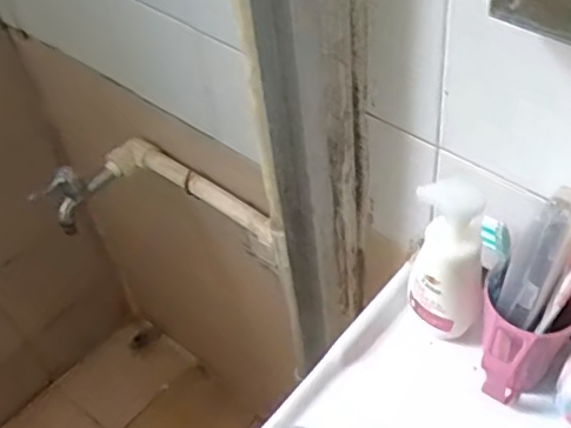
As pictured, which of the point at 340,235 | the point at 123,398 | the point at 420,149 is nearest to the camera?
the point at 420,149

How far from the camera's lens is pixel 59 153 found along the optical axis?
1428 millimetres

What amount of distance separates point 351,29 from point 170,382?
1177 millimetres

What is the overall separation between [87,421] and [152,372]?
156mm

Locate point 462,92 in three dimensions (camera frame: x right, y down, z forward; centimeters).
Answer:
(13.8, -9.5, 50.8)

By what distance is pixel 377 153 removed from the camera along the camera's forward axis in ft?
2.099

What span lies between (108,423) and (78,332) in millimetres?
205

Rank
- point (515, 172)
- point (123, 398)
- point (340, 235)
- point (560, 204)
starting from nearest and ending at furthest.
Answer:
point (560, 204)
point (515, 172)
point (340, 235)
point (123, 398)

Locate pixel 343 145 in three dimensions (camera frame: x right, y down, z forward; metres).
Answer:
(0.055, -0.065, 0.630)

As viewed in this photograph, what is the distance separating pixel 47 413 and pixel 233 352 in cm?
39.0

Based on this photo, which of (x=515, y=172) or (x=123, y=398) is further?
(x=123, y=398)

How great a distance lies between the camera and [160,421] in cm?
149.6

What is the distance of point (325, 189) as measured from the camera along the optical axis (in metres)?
0.653

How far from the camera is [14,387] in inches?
57.65

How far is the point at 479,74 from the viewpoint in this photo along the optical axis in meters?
0.485

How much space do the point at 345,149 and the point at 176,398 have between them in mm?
1045

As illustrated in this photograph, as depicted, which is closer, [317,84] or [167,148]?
[317,84]

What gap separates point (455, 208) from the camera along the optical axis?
49.4cm

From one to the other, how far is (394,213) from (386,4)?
0.223 metres

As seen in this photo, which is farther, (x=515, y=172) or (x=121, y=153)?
(x=121, y=153)

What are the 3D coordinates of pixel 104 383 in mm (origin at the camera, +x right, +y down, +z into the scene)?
(-382, 366, 1548)

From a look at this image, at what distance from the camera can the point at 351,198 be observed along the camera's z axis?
689 mm

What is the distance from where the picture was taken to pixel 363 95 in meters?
0.605
